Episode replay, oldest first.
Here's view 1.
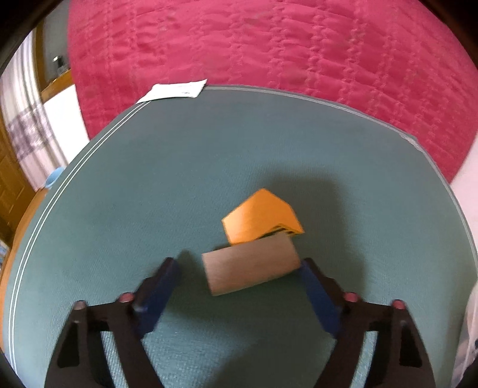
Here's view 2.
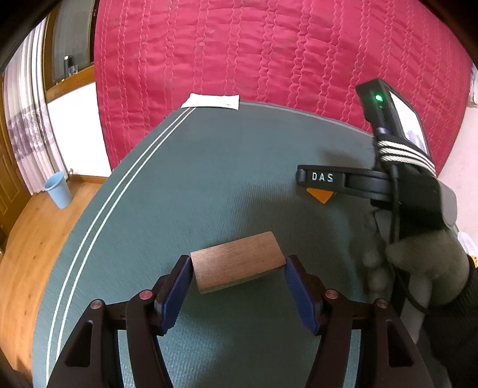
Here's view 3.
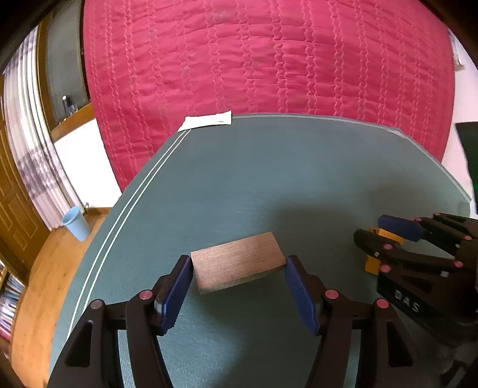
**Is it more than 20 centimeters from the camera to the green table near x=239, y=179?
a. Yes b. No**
a

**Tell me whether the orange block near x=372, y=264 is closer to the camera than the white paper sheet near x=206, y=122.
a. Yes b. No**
a

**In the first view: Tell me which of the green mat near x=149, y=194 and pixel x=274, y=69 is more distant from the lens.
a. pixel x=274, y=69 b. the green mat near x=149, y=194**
a

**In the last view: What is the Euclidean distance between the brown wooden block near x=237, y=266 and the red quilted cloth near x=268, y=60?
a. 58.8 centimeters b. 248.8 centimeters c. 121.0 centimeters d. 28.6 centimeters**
a

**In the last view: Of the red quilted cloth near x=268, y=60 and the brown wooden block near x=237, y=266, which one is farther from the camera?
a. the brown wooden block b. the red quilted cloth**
b

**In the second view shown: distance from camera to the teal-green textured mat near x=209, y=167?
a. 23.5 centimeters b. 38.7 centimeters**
a

